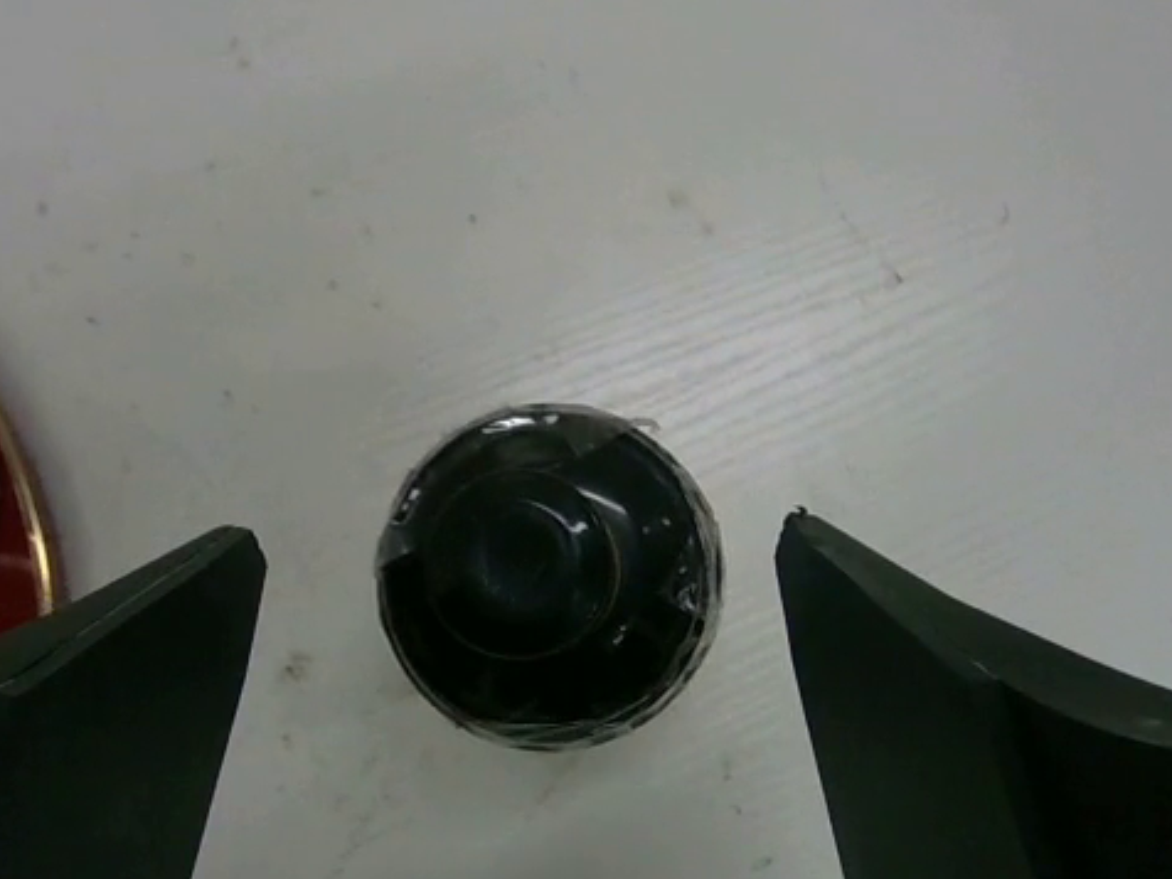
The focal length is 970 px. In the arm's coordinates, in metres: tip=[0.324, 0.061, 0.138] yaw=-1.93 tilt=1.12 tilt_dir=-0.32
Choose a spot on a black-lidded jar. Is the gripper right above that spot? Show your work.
Black-lidded jar: pixel (552, 569)
Going straight down, the gripper lands at: (516, 545)
Error right in the picture ≈ 0.006 m
Error up in the picture ≈ -0.003 m
Picture right, in the arm's axes = (cos(yaw), sin(yaw)) = (cos(-1.93), sin(-1.93)) = (-0.352, -0.936)
Picture up, in the arm's axes = (-sin(yaw), cos(yaw)) = (0.936, -0.352)
Move = error right × picture right + error up × picture up = 0.006 × (-0.352, -0.936) + (-0.003) × (0.936, -0.352) = (-0.005, -0.005) m
New position = tip + move = (0.324, 0.061) + (-0.005, -0.005) = (0.319, 0.056) m
Distance to move = √((-0.005)² + (-0.005)²) = 0.007 m
Lined up (within 0.02 m)? 0.007 < 0.02, so yes
